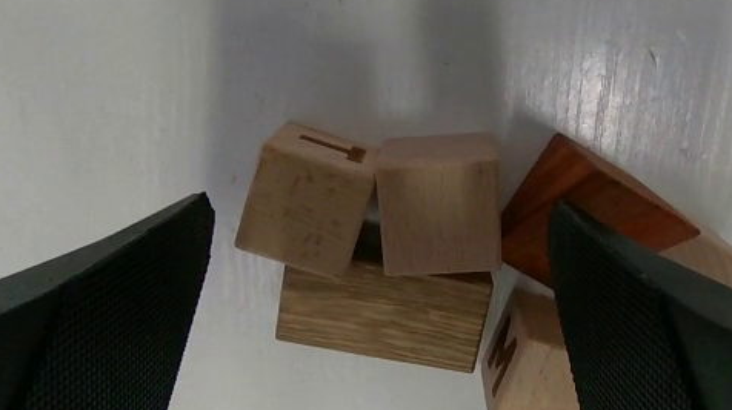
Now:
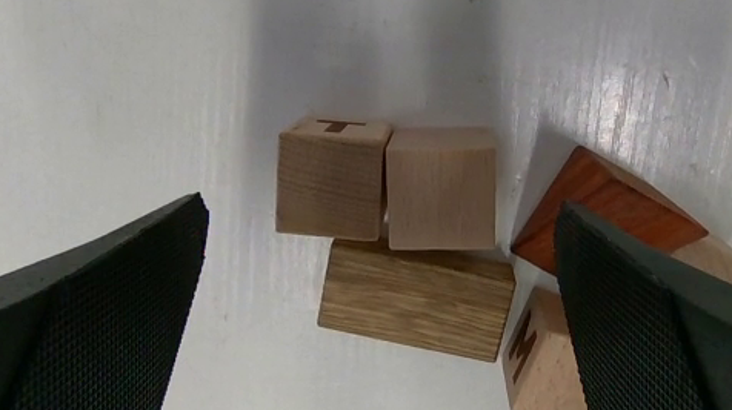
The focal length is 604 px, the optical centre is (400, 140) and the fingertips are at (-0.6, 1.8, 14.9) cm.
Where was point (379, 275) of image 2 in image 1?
[341, 282]
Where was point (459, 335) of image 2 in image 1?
[432, 345]
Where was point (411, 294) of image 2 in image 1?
[378, 301]
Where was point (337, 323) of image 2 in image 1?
[297, 335]
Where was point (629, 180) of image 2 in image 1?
[614, 172]
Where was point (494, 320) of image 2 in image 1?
[471, 327]
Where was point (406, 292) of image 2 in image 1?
[372, 299]
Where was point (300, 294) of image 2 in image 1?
[257, 304]
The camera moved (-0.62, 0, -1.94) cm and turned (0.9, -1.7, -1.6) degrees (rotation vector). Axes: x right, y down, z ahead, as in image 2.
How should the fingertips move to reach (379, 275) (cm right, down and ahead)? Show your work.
Match in image 1: (341, 282)
Lens distortion: small
With the camera's turn undone = (341, 282) rotated by (-0.9, 1.7, 1.6) degrees = (355, 290)
Shift in x = 355 - 379 = -24 px
Pixels from centre = 355 - 400 = -45 px
Depth = (focal length · move right - pixels from centre · move ahead) / shift = (604 · (-0.62) - (-45) · (-1.94)) / (-24) = (-374.48 - 87.3) / (-24) = -461.78 / (-24) = 19.2 cm
Right of the camera = (x - centre x) · depth / focal length = (379 - 400) · 19.2 / 604 = -0.7 cm
Down from the camera = (y - centre y) · depth / focal length = (275 - 140) · 19.2 / 604 = 4.3 cm
From the fingertips = (right, down, depth) - fingertips = (-0.7, 4.3, 19.2) - (-0.6, 1.8, 14.9) = (-0.1, 2.5, 4.3) cm
Would closing now pinch that exact spot? no
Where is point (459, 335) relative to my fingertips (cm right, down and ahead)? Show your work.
Match in image 1: (432, 345)
Lens distortion: small
With the camera's turn undone = (432, 345) rotated by (-0.9, 1.7, 1.6) degrees = (444, 357)
Shift in y = 357 - 335 = 22 px
Pixels from centre = 357 - 140 = 217 px
Depth = (focal length · move down - pixels from centre · move ahead) / shift = (604 · 0 - 217 · (-1.94)) / 22 = (0 - (-420.98)) / 22 = 420.98 / 22 = 19.1 cm
Right of the camera = (x - centre x) · depth / focal length = (459 - 400) · 19.1 / 604 = 1.9 cm
Down from the camera = (y - centre y) · depth / focal length = (335 - 140) · 19.1 / 604 = 6.2 cm
From the fingertips = (right, down, depth) - fingertips = (1.9, 6.2, 19.1) - (-0.6, 1.8, 14.9) = (2.5, 4.4, 4.2) cm
Would closing now pinch that exact spot? no
